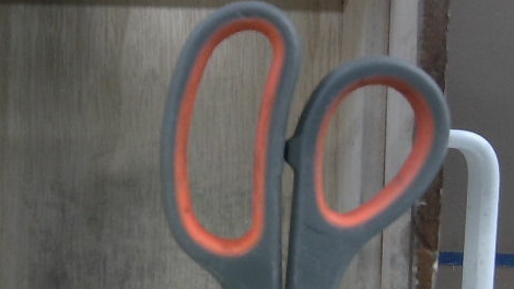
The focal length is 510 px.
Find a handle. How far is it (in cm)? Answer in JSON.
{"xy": [245, 262], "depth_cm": 14.5}
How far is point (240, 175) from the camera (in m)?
0.24
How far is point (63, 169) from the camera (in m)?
0.23
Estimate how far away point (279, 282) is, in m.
0.15
